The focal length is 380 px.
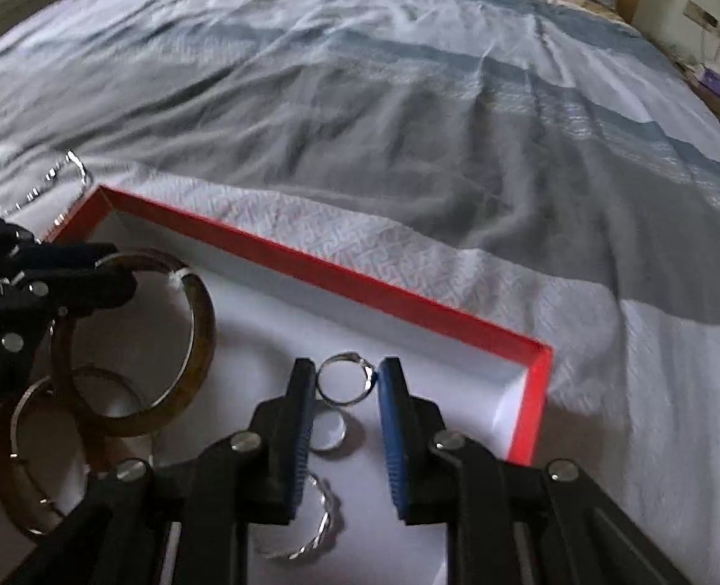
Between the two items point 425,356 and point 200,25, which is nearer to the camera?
point 425,356

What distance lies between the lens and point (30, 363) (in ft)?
0.253

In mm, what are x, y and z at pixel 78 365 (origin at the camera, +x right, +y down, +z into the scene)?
(-125, 35, 134)

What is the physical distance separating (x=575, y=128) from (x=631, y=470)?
0.861 ft

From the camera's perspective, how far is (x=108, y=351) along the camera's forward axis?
5.60 inches

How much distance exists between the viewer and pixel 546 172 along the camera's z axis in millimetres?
220

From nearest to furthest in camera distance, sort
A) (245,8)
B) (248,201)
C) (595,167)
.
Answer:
(248,201) < (595,167) < (245,8)

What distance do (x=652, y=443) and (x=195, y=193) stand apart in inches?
10.66

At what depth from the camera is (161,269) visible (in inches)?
5.55

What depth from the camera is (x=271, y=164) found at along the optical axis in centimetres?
20.7

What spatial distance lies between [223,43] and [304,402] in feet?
1.263

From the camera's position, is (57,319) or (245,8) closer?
(57,319)

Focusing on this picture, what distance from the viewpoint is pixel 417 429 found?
86 millimetres

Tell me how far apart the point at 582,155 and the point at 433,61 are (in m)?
0.165

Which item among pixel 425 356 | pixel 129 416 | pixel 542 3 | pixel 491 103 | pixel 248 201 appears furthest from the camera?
pixel 542 3

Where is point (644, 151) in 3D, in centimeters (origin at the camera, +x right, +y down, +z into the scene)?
(26.3, -12.4, 25.9)

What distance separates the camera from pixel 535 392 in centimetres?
10.9

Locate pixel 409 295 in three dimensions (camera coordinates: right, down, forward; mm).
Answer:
(16, 1, 124)

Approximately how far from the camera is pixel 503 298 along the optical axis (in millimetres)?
165

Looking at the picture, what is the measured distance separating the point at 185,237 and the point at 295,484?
11.8 centimetres

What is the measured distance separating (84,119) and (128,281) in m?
0.221

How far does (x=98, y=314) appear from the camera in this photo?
0.149 metres
